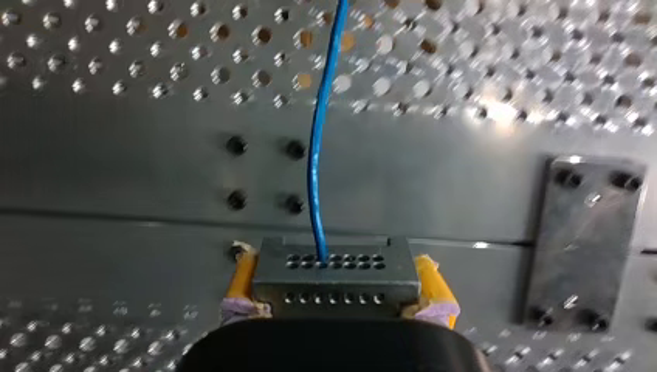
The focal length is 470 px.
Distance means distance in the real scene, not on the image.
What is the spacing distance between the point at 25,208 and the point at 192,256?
91 millimetres

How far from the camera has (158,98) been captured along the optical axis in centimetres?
23.3

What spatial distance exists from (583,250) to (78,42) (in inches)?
10.93

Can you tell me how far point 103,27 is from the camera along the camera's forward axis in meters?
0.225

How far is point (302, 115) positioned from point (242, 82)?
3.4 centimetres

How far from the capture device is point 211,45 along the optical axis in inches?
8.92

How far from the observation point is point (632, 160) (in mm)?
240

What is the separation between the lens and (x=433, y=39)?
22.5 centimetres

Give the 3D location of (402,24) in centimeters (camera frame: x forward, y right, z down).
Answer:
(22.4, 3.4, -8.4)

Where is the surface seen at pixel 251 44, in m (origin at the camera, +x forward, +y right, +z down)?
(0.226, -0.038, -0.075)

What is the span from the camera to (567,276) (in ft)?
0.834

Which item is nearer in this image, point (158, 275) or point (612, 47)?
point (612, 47)

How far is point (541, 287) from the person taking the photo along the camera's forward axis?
257mm

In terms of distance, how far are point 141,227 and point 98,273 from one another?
0.038 m

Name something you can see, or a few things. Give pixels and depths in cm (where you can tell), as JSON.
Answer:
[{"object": "grey connector", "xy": [333, 276]}, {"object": "dark bolted plate", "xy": [584, 245], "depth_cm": 24.9}, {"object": "blue cable", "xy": [316, 140]}, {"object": "desk", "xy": [116, 169], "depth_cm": 24.3}]

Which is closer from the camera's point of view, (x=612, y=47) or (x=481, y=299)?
(x=612, y=47)

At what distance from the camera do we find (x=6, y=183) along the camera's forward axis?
24.6 centimetres

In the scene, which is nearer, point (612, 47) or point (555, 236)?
point (612, 47)
